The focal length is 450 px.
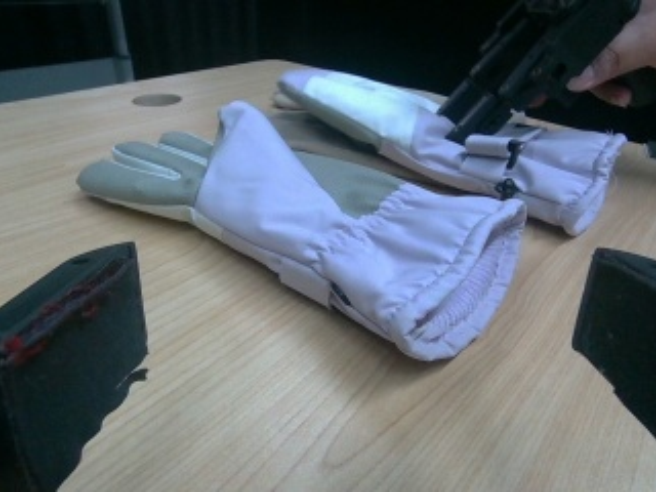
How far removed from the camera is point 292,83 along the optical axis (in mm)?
349

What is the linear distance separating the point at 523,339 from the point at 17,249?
0.25 metres

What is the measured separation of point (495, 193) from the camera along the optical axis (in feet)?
0.92

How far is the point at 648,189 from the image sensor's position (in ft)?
1.06

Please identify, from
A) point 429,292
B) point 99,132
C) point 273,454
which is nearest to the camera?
point 273,454

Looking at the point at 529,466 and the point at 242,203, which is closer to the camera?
the point at 529,466

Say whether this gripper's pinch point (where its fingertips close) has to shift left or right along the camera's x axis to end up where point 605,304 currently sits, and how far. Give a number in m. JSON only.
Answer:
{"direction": "right", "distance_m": 0.044}

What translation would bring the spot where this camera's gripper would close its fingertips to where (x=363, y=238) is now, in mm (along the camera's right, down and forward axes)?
(8, -11, 78)

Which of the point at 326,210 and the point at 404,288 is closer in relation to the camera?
the point at 404,288

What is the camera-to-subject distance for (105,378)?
0.242 ft

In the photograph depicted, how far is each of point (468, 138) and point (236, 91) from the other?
0.30m

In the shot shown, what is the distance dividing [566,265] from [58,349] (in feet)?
0.79

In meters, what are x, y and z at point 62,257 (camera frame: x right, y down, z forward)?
(-0.133, 0.006, 0.219)

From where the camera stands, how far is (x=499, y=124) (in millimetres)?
300

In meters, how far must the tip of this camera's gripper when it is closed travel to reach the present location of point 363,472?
0.07

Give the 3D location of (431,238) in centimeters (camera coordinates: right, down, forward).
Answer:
(4.3, -0.3, 18.6)

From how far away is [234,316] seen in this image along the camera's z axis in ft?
0.63

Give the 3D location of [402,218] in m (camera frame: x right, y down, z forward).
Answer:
(0.033, -0.012, 0.199)

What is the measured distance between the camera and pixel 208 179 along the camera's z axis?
226mm

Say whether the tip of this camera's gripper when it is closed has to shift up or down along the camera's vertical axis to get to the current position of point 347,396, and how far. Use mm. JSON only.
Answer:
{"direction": "down", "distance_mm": 46}

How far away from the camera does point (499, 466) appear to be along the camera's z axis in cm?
14.0

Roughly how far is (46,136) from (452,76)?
51.5cm

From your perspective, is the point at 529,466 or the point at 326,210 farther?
the point at 326,210

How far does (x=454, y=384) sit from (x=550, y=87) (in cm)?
20.2

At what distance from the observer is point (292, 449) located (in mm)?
140

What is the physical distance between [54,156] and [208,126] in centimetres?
12.7

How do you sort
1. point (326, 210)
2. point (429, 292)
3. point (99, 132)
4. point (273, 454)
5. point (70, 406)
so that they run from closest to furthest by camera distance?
point (70, 406), point (273, 454), point (429, 292), point (326, 210), point (99, 132)
